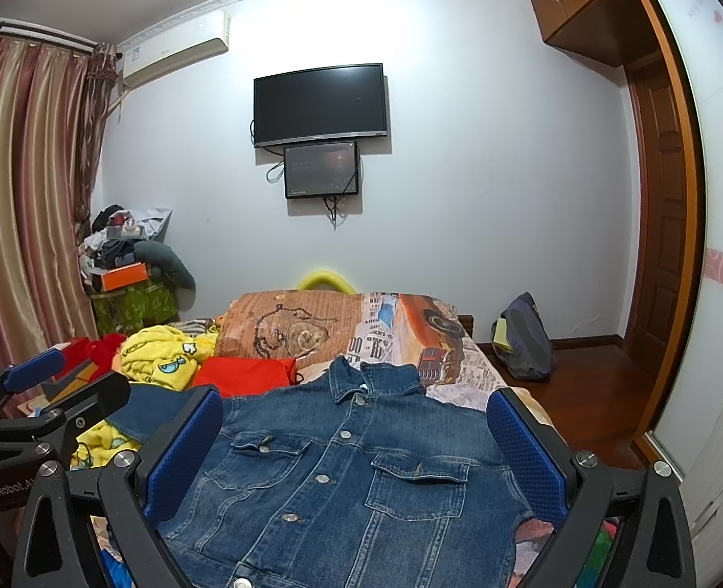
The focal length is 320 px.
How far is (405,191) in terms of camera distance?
1635 mm

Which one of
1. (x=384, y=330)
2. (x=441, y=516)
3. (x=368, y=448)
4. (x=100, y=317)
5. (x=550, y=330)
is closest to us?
(x=441, y=516)

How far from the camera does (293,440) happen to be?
1.432ft

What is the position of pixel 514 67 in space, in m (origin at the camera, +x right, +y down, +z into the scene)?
(0.930, -1.368, 1.371)

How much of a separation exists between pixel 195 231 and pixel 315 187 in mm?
831

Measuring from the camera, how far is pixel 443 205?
5.388ft

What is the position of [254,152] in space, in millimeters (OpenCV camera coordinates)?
(-605, -817, 1617)

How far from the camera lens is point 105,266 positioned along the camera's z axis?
4.550 feet

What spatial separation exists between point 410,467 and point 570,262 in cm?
184.8

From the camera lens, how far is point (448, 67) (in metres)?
1.418

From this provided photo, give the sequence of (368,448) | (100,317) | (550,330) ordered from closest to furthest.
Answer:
(368,448) → (100,317) → (550,330)

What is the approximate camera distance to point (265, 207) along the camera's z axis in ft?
5.579

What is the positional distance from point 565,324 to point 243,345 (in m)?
1.937

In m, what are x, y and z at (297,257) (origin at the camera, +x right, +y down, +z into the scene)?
(-0.362, -0.208, 1.769)

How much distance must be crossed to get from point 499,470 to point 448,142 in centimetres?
162.6

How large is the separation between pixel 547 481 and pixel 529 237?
1.884 metres

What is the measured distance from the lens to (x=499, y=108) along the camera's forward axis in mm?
1461

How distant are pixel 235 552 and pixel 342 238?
63.66 inches

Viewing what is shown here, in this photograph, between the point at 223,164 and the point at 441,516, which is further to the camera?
the point at 223,164

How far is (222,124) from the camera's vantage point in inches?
61.98

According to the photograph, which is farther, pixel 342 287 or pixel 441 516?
pixel 342 287

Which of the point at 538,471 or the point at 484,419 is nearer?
the point at 538,471

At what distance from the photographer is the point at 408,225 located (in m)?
1.685
